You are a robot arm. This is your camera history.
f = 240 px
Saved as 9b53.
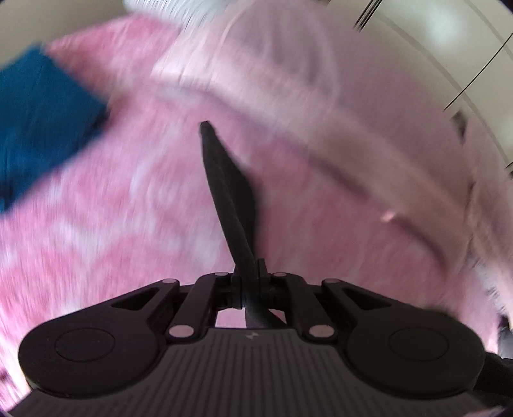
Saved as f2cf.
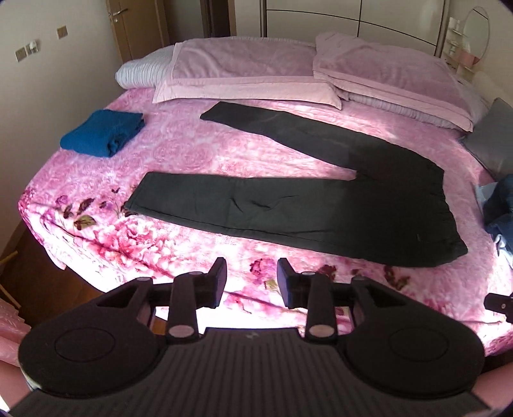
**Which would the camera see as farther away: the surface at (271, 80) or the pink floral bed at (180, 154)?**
The surface at (271, 80)

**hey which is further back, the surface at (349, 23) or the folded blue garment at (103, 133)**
The surface at (349, 23)

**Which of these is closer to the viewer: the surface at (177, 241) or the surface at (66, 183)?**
The surface at (177, 241)

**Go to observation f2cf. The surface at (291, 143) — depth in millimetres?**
688 mm

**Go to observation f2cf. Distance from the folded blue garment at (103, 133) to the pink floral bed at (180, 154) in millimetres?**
284 mm

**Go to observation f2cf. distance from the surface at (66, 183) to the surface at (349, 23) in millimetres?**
2326 mm

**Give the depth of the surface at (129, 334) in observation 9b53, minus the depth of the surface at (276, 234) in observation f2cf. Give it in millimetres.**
-423 mm

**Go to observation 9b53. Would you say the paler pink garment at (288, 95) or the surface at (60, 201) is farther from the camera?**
The paler pink garment at (288, 95)

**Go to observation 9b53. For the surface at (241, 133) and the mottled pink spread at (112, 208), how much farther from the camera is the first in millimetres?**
130 mm

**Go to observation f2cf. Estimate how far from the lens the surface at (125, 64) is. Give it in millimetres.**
934 mm

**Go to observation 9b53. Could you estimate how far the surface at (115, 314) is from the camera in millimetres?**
63 mm

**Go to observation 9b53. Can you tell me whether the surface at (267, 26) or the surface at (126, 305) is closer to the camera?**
The surface at (126, 305)

